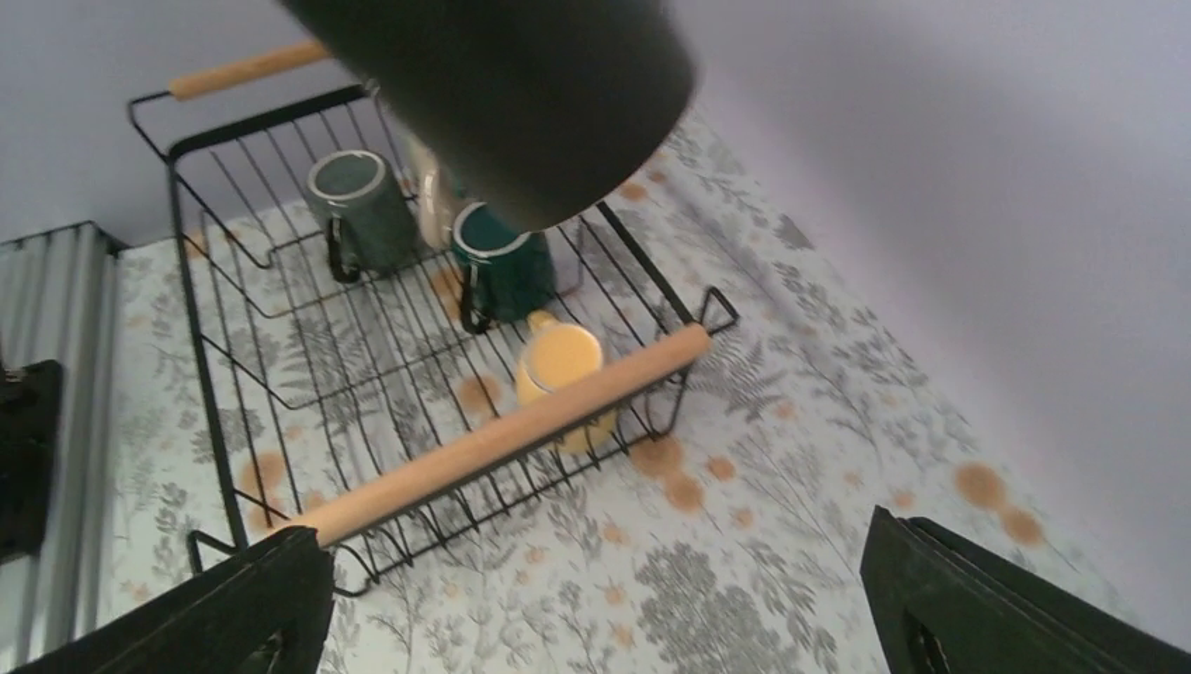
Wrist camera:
> If someone looked at this image through the back of the sheet, on which side of the yellow mug at pixel (563, 351) would they see the grey-green mug at pixel (353, 188), left or right?
right
> If the grey-green mug at pixel (353, 188) were shoved to the left across the picture, would it head toward the middle or the edge?
the edge
> In a selfie-style mirrored version of this photo, is the rack at pixel (349, 379) on the right side?
yes
